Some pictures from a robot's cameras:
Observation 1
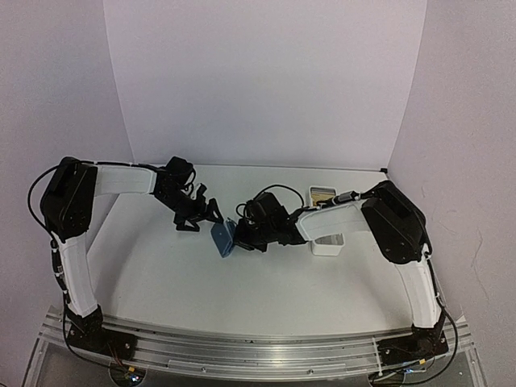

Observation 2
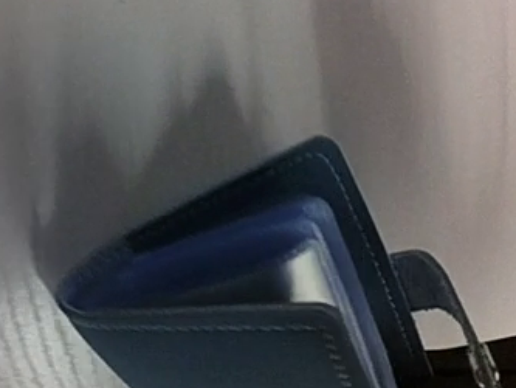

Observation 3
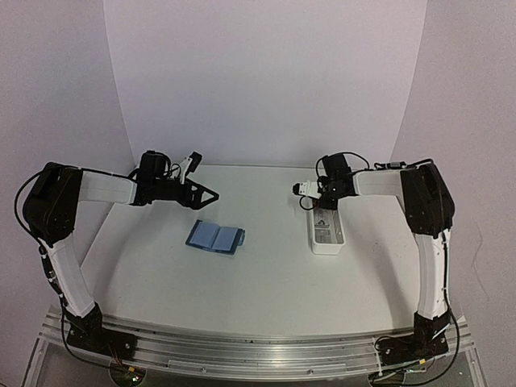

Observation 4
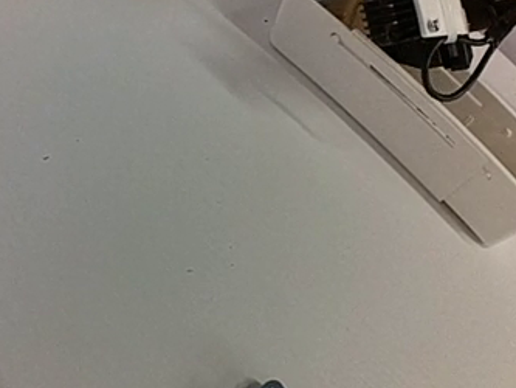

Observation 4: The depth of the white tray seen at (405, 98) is 37 cm.
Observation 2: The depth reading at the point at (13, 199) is 12 cm.
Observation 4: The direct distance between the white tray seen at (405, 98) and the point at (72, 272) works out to 26 cm.
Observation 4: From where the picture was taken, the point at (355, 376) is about 28 cm away.
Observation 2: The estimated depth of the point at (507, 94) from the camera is 26 cm.
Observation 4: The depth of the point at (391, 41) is 30 cm.
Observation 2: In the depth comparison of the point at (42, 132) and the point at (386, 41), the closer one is the point at (42, 132).
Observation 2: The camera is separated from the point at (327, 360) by 10 cm.
